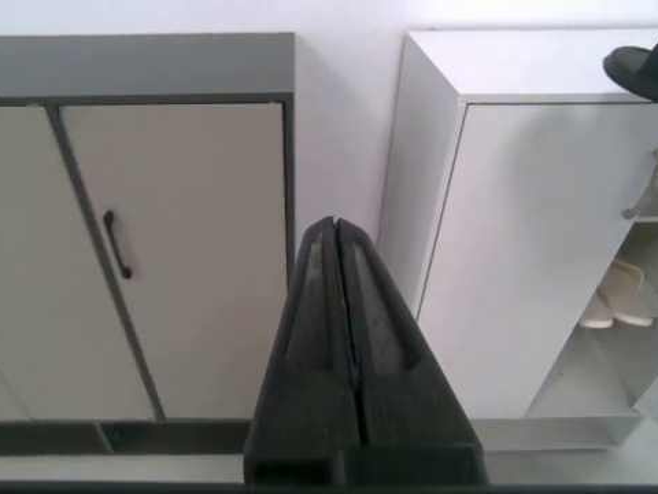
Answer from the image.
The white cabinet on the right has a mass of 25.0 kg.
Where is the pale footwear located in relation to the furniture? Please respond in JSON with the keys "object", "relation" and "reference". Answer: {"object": "pale footwear", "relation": "in", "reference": "white cabinet on the right"}
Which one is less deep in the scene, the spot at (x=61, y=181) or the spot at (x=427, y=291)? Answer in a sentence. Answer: That would be the spot at (x=61, y=181).
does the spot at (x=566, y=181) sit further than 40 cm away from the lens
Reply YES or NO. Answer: YES
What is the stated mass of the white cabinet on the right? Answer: 25.0 kg
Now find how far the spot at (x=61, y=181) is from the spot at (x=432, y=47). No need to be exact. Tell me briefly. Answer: Close to 50 cm.
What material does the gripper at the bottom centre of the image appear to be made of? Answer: The gripper appears to be made of dark plastic.
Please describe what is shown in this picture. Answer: The picture shows a dark two-fingered gripper in front of a grey-framed cabinet on the left and a partly open white cabinet on the right that holds pale footwear.
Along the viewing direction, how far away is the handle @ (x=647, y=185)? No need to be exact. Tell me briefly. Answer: Somewhere near 56 cm.
